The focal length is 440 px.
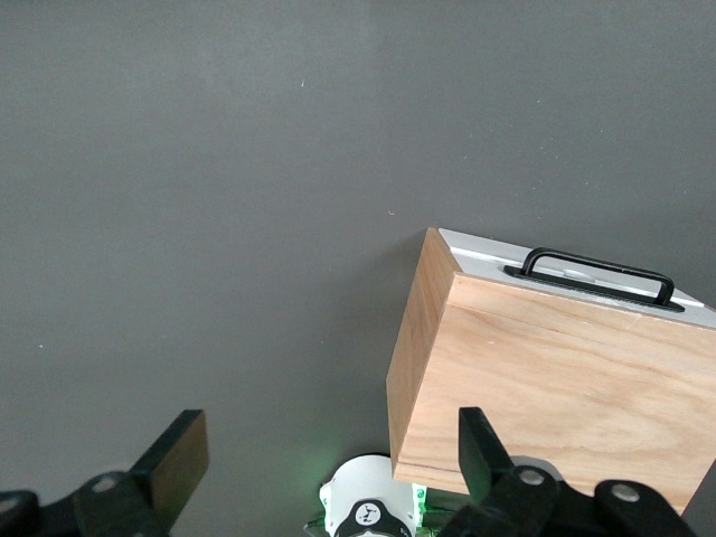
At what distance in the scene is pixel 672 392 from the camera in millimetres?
452

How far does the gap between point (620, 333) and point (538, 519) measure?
40.5 cm

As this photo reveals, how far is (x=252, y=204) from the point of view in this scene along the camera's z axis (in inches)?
23.78

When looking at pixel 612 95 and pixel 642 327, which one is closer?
pixel 642 327

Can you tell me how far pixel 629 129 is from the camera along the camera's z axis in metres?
0.565

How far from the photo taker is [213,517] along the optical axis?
78.4cm

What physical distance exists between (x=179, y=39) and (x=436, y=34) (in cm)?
32.2

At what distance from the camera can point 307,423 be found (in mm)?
716

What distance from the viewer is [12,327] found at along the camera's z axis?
0.670 m

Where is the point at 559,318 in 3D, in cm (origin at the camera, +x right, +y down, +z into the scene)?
(19.5, 4.4, 42.5)

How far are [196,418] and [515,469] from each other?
10.0cm

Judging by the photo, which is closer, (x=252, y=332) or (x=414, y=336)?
(x=414, y=336)

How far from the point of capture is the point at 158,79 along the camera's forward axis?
0.556 meters

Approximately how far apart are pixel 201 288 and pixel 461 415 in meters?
0.567

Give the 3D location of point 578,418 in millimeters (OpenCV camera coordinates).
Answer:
(234, 157, 463)

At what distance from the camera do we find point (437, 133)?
22.49 inches

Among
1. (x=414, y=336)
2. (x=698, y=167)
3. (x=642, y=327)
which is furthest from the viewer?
(x=698, y=167)
